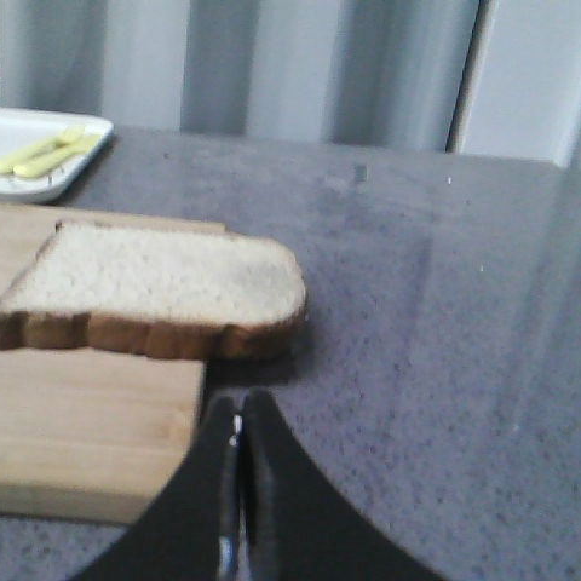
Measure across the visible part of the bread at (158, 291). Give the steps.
Real span ≈ 13.5 cm
Opposite edges: (13, 284), (305, 300)
Apparent span = √((305 − 13)² + (300 − 284)²) = 292 px
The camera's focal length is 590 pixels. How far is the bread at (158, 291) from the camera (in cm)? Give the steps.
Depth = focal length × real span / apparent span = 590 × 13.5 / 292 = 27.3 cm
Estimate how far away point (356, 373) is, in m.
0.288
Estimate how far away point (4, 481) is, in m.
0.192
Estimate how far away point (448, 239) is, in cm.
46.7
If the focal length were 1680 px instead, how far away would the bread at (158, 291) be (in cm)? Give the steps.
Depth = focal length × real span / apparent span = 1680 × 13.5 / 292 = 77.7 cm
